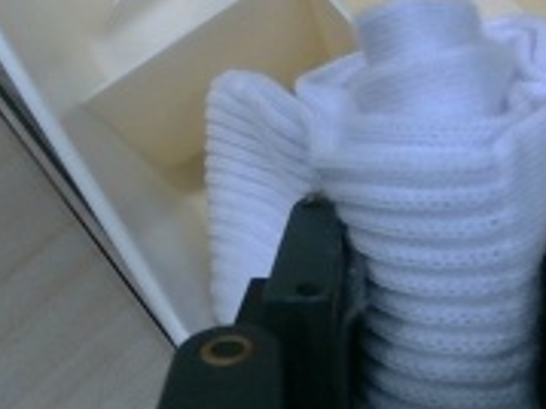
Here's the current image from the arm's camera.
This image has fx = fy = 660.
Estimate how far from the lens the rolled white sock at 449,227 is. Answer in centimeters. 8.1 cm.
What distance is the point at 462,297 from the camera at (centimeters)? 8.2 cm.
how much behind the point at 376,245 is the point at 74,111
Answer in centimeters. 4.8 cm.
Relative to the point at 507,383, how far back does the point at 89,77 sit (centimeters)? 10.7 cm.
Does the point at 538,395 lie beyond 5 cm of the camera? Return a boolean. True
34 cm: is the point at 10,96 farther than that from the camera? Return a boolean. False
